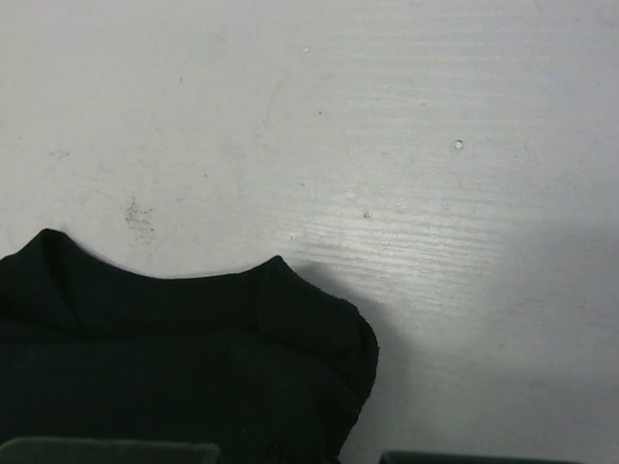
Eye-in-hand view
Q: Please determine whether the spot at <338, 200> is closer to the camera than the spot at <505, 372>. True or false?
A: False
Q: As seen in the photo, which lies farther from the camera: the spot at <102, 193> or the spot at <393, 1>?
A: The spot at <102, 193>
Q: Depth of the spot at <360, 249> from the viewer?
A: 0.156 metres
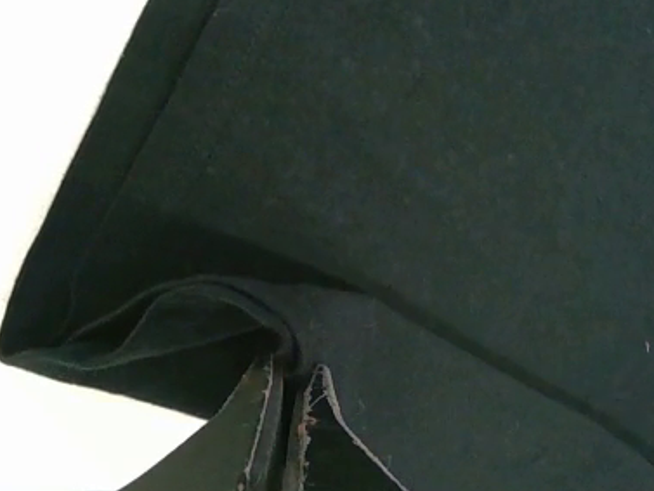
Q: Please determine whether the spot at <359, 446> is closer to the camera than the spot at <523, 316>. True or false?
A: True
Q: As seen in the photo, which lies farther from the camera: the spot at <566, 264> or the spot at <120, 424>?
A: The spot at <566, 264>
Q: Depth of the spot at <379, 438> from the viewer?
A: 0.238 metres
